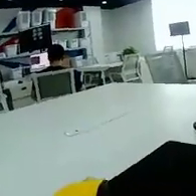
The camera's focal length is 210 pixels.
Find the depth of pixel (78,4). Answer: In camera coordinates, pixel (78,4) has a depth of 5.81 m.
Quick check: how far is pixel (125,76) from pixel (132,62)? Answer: The Euclidean distance from pixel (125,76) to pixel (132,62) measures 0.35 m.
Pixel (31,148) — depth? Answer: Pixel (31,148) appears at a camera distance of 0.56 m.
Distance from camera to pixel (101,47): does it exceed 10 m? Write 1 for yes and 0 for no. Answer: 0
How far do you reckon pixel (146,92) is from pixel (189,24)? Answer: The real-world distance between pixel (146,92) and pixel (189,24) is approximately 4.73 m.
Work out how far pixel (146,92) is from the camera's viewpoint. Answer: Pixel (146,92) sits 1.01 m from the camera.
